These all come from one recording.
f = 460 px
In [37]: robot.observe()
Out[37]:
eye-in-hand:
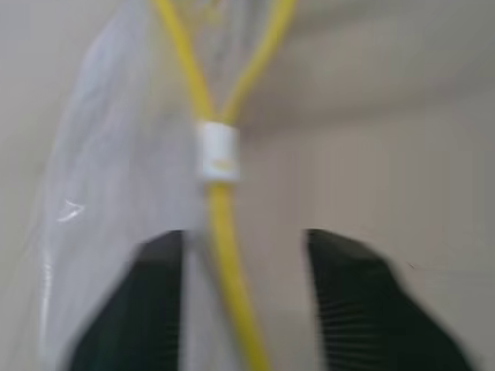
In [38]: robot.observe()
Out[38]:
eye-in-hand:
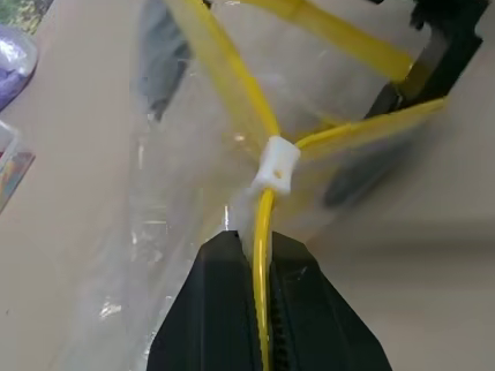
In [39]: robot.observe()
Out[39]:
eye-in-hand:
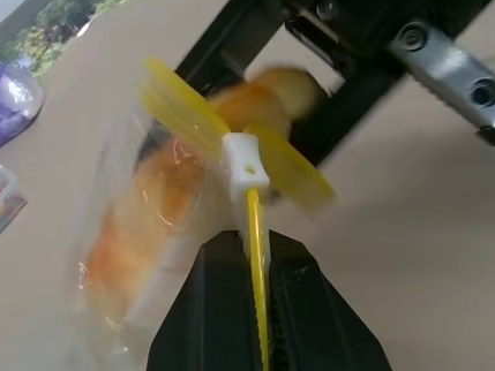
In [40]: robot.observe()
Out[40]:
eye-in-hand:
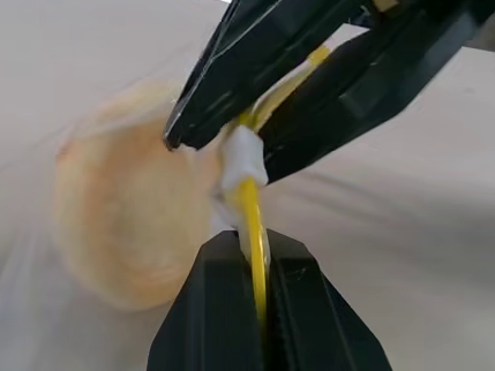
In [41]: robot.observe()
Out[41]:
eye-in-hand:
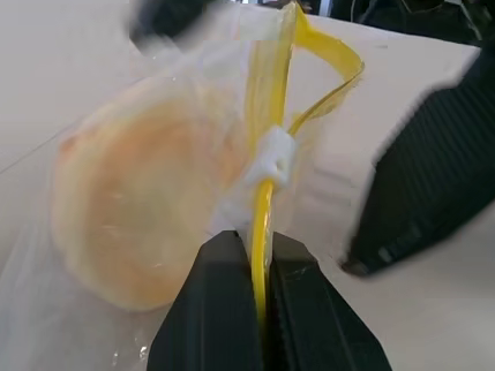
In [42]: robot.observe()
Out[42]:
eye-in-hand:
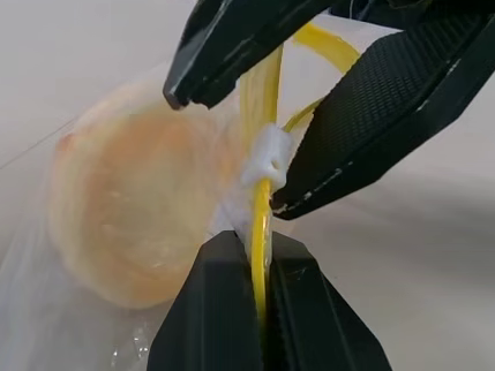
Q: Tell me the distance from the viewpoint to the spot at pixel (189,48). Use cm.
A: 7.5
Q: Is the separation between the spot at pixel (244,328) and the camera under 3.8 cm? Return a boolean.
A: False
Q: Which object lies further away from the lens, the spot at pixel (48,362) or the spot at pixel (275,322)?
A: spot at pixel (48,362)
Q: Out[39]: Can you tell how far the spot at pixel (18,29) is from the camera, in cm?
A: 72.0
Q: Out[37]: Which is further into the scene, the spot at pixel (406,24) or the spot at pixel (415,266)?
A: spot at pixel (406,24)
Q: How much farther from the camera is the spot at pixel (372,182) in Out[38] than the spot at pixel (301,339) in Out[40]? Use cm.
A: 10.2
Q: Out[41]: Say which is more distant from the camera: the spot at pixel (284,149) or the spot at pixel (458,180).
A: spot at pixel (458,180)
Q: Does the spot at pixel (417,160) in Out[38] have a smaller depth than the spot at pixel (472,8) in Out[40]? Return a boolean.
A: False
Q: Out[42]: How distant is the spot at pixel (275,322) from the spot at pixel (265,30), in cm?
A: 4.4
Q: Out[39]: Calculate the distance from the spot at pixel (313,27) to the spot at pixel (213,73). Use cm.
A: 3.2
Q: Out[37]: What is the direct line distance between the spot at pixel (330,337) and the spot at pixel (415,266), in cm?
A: 3.1
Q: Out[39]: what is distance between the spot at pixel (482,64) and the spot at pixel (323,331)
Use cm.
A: 8.1
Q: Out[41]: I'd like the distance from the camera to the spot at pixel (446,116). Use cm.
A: 12.6
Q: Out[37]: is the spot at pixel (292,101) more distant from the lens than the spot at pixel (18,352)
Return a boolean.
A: False
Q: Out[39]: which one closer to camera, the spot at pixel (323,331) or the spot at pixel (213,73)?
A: spot at pixel (323,331)
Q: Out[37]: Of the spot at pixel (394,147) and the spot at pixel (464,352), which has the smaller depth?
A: spot at pixel (464,352)
